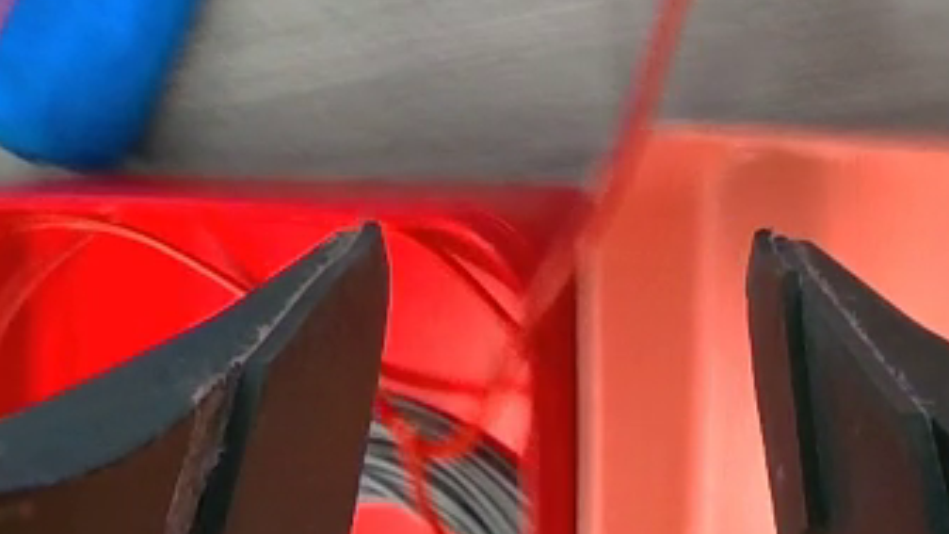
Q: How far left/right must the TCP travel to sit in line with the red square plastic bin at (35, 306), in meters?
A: It's 0.149 m to the left.
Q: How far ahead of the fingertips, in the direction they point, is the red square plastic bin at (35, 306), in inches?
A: 2.9 in in the pointing direction.
